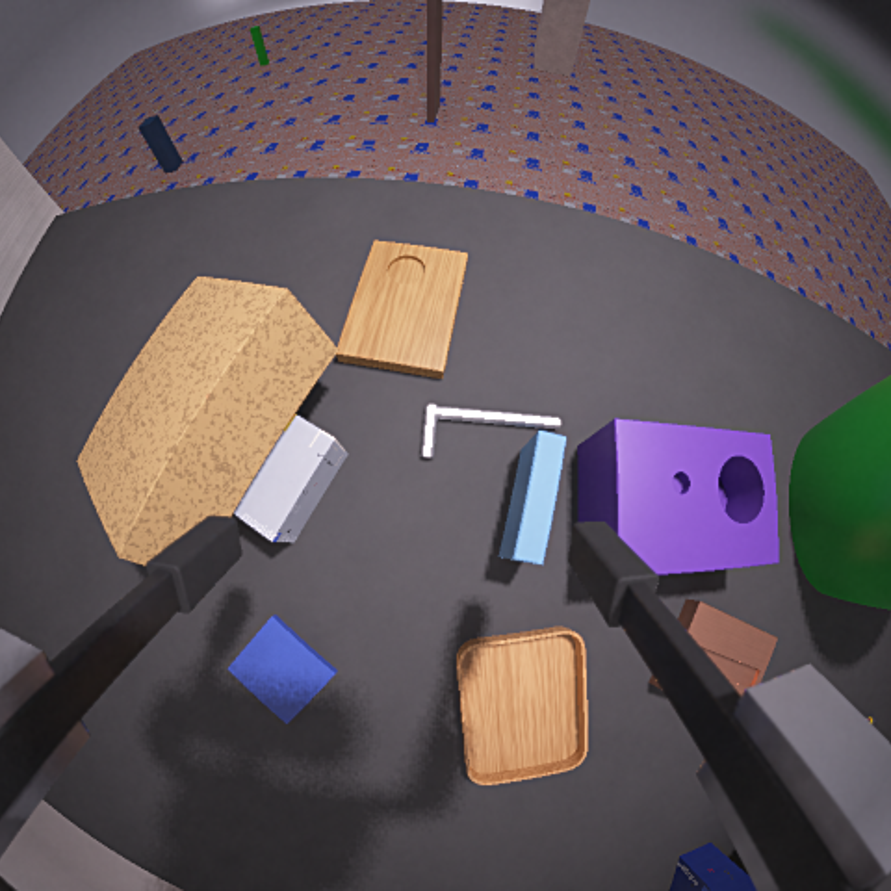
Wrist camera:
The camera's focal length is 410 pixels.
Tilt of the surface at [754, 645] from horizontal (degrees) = 0
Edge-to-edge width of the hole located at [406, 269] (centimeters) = 2.4
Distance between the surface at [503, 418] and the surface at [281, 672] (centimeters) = 19.1
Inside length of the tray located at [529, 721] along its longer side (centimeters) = 8.6
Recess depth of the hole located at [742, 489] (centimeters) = 3.5
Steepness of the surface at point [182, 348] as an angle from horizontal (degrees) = 22
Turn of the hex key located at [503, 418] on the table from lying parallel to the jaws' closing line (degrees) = 4
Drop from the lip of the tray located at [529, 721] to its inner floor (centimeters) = 1.1
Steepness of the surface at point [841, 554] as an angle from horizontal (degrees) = 83
